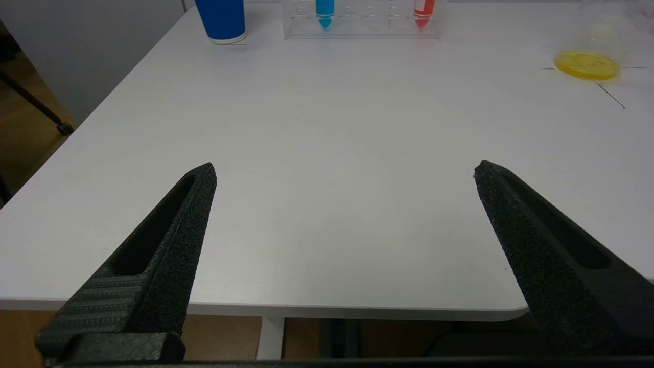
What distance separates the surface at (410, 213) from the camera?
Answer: Approx. 29.7 cm.
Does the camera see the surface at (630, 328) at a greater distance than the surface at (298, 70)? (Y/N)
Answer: N.
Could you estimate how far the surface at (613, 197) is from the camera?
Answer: Approx. 30.9 cm.
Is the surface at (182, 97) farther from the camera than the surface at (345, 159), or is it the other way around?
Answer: The surface at (182, 97).
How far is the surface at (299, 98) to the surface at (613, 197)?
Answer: Approx. 34.6 cm.
